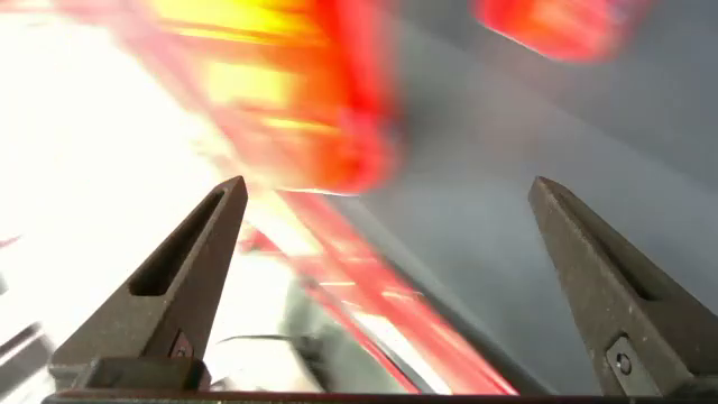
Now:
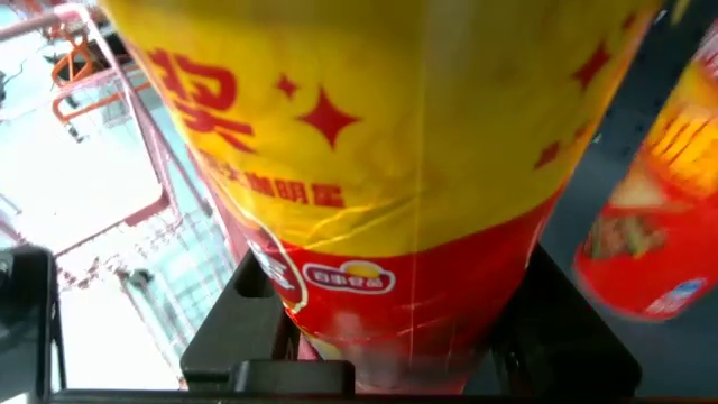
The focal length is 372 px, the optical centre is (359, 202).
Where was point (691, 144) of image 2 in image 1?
out of view
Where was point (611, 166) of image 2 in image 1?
out of view
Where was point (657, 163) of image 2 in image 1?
out of view
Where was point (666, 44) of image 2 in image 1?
out of view
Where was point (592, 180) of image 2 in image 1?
out of view
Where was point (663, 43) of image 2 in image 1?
out of view
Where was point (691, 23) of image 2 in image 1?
out of view
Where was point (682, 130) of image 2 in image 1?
out of view
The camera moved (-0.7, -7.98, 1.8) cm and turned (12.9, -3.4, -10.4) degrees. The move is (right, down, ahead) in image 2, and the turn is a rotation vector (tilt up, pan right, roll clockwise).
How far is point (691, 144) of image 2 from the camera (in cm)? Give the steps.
Match in image 1: out of view, so can't triangulate
Estimated depth ≈ 16.1 cm
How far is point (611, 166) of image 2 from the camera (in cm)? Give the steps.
Match in image 1: out of view, so can't triangulate
Estimated depth ≈ 32.0 cm
